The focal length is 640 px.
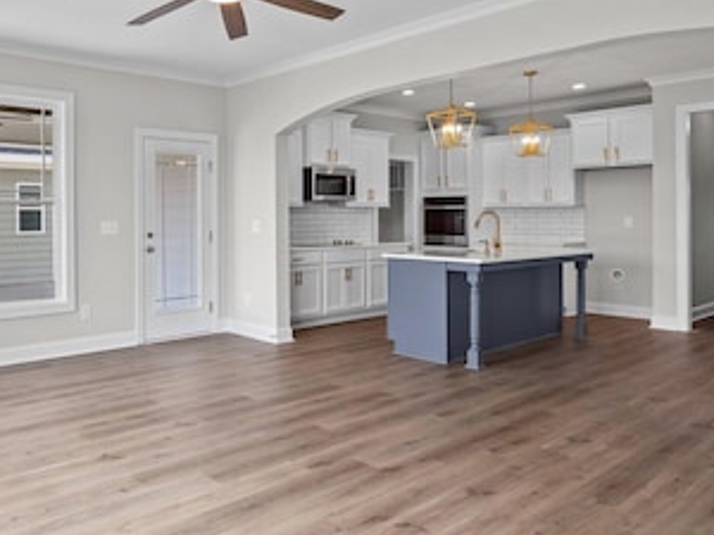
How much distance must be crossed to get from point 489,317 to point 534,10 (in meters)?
2.67

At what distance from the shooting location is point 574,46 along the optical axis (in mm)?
4246

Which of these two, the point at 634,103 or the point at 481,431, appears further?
the point at 634,103

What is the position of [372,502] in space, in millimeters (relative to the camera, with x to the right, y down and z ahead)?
(37, 1028, 2979)

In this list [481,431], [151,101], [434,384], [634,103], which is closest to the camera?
[481,431]

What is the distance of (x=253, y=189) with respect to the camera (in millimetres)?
6523

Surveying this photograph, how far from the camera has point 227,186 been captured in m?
6.73

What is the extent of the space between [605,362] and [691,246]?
238 centimetres

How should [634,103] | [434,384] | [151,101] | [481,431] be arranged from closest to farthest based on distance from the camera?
[481,431] → [434,384] → [151,101] → [634,103]

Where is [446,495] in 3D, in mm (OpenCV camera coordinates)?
(364, 1018, 3110)

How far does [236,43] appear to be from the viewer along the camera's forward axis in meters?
5.26

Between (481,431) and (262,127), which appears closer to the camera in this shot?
(481,431)

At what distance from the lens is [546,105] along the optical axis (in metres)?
8.88

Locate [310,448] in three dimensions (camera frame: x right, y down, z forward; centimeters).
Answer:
(-28, 98, 359)

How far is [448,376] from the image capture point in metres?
5.29

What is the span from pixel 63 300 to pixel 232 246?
1.93 meters

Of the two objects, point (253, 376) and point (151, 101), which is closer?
point (253, 376)

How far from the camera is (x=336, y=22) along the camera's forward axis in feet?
15.8

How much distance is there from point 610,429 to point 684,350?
2.76 m

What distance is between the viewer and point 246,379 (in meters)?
4.98

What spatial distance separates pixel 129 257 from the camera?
5.91m

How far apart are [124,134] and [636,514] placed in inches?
192

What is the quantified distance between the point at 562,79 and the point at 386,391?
436 cm
